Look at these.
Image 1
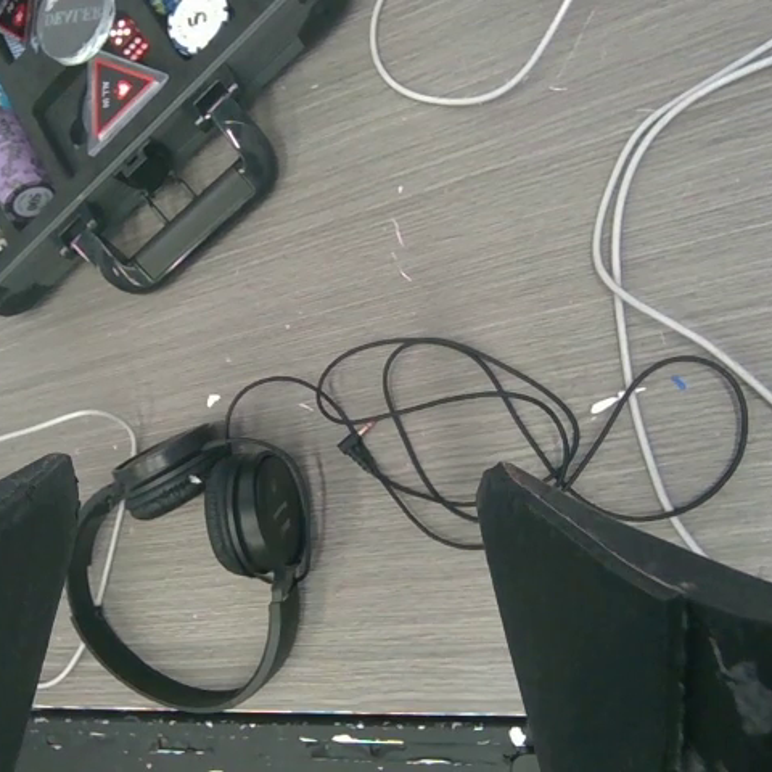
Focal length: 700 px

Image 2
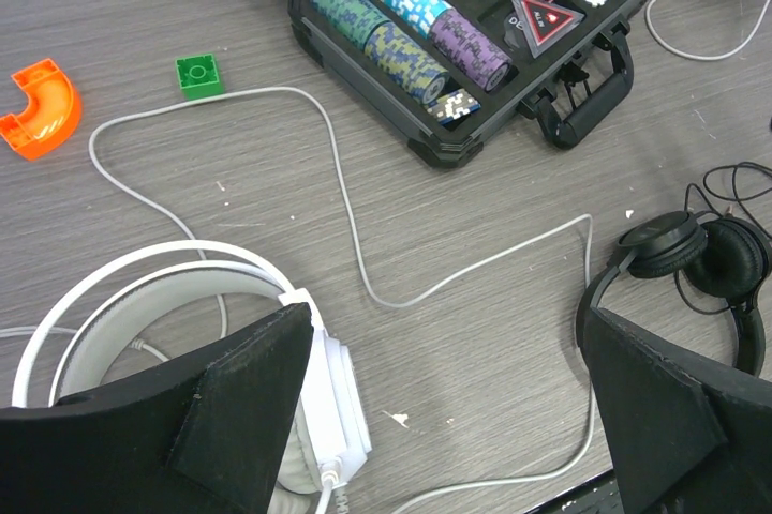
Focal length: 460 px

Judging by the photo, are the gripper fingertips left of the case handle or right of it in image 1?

Right.

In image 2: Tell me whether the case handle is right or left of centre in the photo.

Right.

